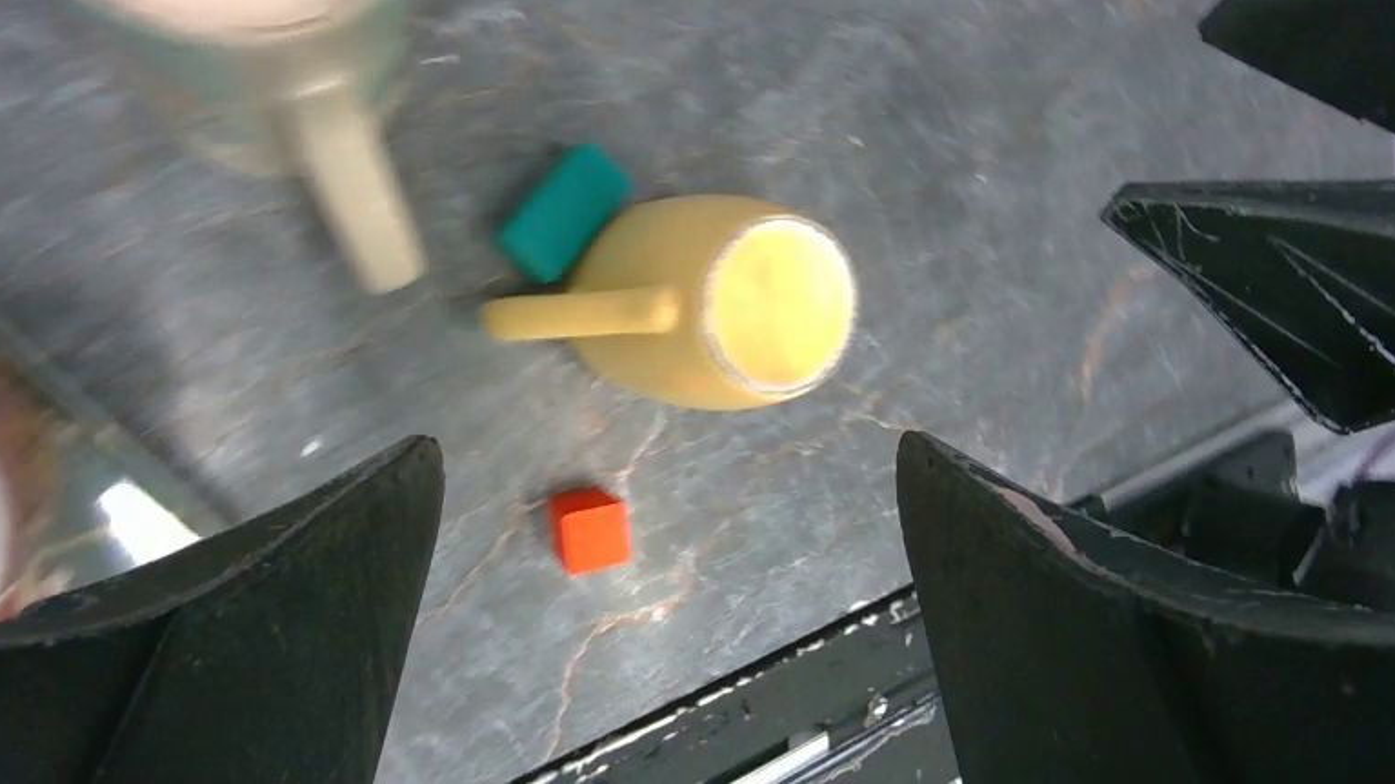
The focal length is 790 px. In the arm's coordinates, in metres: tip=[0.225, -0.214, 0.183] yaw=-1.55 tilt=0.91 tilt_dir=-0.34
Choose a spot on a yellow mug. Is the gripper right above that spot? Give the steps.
Yellow mug: pixel (704, 311)
Going straight down, the gripper lands at: (489, 378)
Offset right in the picture ≈ 0.043 m
Offset up in the picture ≈ 0.025 m
Picture right, in the arm's axes = (cos(yaw), sin(yaw)) = (cos(-1.55), sin(-1.55)) = (0.021, -1.000)
Picture up, in the arm's axes = (-sin(yaw), cos(yaw)) = (1.000, 0.021)
Move = offset right * picture right + offset up * picture up = 0.043 * (0.021, -1.000) + 0.025 * (1.000, 0.021) = (0.026, -0.042) m
New position = tip + move = (0.225, -0.214) + (0.026, -0.042) = (0.251, -0.256) m
Length of the move = sqrt(0.026^2 + (-0.042)^2) = 0.049 m
Lined up (within 0.02 m)? 0.049 >= 0.02, so no
